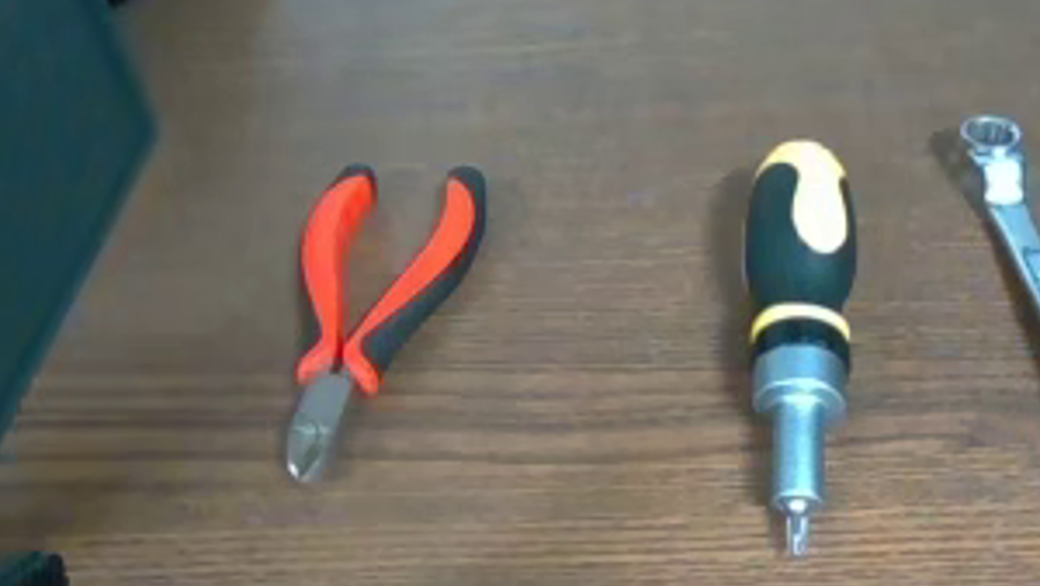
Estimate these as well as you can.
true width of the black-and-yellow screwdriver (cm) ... 2.3
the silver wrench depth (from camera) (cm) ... 35.3
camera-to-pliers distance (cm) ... 29.1
